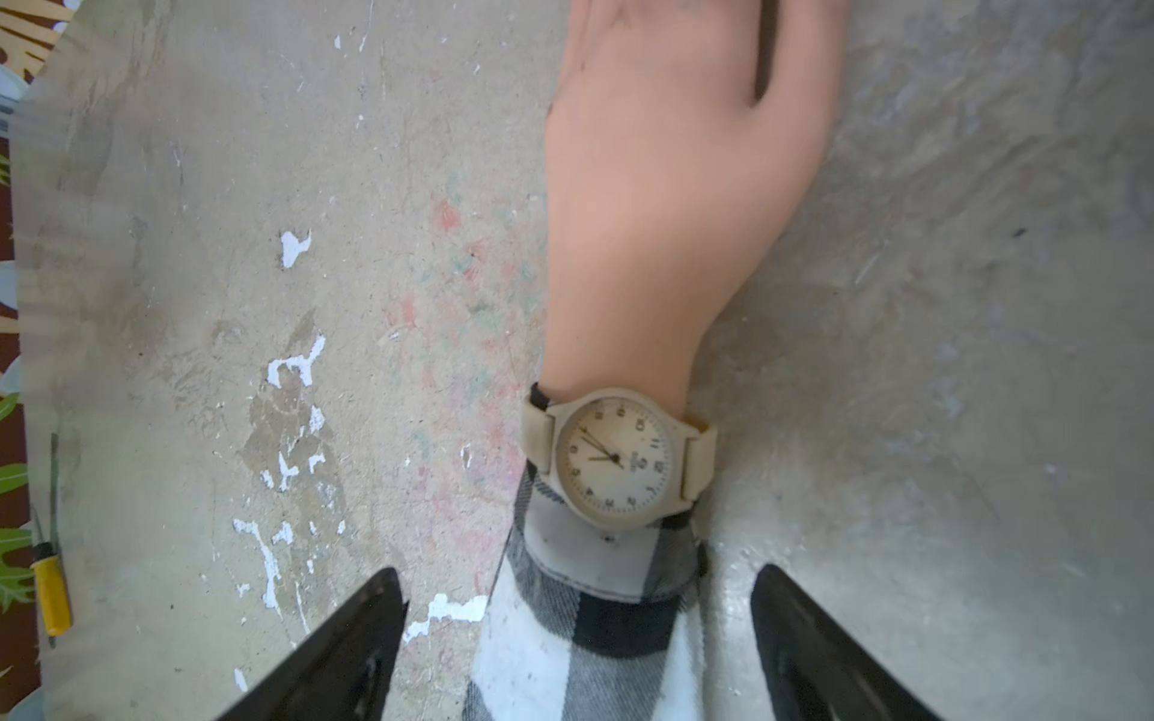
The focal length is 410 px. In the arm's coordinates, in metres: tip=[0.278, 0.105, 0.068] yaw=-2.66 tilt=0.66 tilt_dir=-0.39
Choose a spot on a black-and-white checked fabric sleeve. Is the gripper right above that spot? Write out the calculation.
Black-and-white checked fabric sleeve: at (591, 632)
Spot straight below the gripper: (594, 570)
Error right in the image ≈ -0.002 m
Error up in the image ≈ -0.016 m
Image right, in the arm's axes = (cos(yaw), sin(yaw)) = (cos(-2.66), sin(-2.66)) = (-0.886, -0.463)
Image up, in the arm's axes = (-sin(yaw), cos(yaw)) = (0.463, -0.886)
Move = error right × image right + error up × image up = -0.002 × (-0.886, -0.463) + (-0.016) × (0.463, -0.886) = (-0.006, 0.015) m
Goal = tip + move = (0.278, 0.105) + (-0.006, 0.015) = (0.272, 0.120) m
Distance to move = √((-0.006)² + 0.015²) = 0.016 m
Lined up (within 0.02 m)? 0.016 < 0.02, so yes
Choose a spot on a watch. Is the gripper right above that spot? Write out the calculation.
Watch: at (622, 459)
Spot straight below the gripper: (594, 570)
Error right in the image ≈ 0.008 m
Error up in the image ≈ 0.028 m
Image right, in the arm's axes = (cos(yaw), sin(yaw)) = (cos(-2.66), sin(-2.66)) = (-0.886, -0.463)
Image up, in the arm's axes = (-sin(yaw), cos(yaw)) = (0.463, -0.886)
Move = error right × image right + error up × image up = 0.008 × (-0.886, -0.463) + 0.028 × (0.463, -0.886) = (0.006, -0.029) m
Goal = tip + move = (0.278, 0.105) + (0.006, -0.029) = (0.284, 0.076) m
Distance to move = √(0.006² + (-0.029)²) = 0.030 m
Lined up (within 0.02 m)? 0.030 ≥ 0.02, so no
